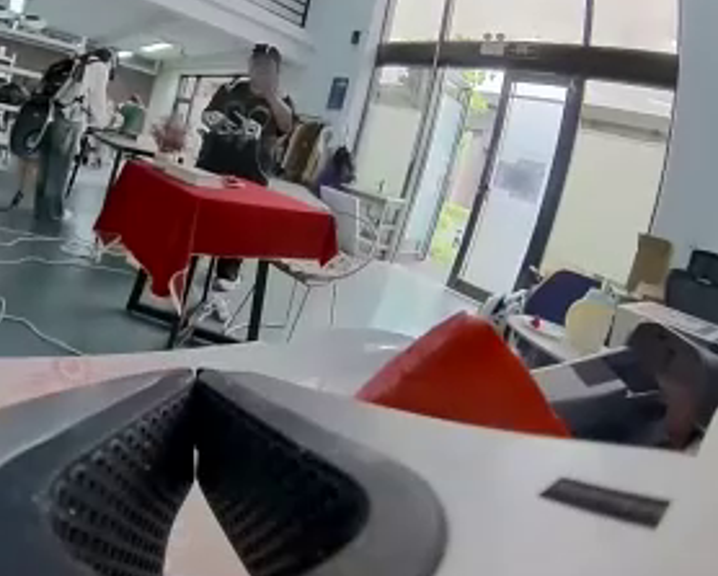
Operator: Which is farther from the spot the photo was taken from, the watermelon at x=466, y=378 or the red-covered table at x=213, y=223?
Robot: The red-covered table is the more distant one.
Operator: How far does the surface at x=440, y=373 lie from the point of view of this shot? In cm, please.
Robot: Estimated at 16.1 centimetres.
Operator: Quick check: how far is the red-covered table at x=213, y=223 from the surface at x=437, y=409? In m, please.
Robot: Best guess: 1.203 metres.
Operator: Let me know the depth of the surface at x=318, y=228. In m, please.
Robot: Depth: 1.662 metres.
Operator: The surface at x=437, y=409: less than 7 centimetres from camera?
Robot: No
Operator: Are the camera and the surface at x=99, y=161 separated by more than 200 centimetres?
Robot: Yes
